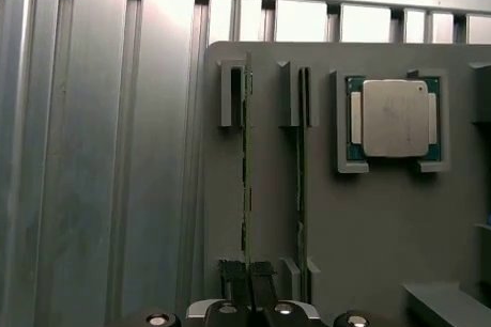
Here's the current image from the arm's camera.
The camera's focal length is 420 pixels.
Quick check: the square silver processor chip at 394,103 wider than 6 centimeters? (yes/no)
no
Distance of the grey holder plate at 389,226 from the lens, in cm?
24.3 centimeters
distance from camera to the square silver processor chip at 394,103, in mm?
232 millimeters
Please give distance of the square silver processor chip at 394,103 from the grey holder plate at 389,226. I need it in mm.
72 millimeters
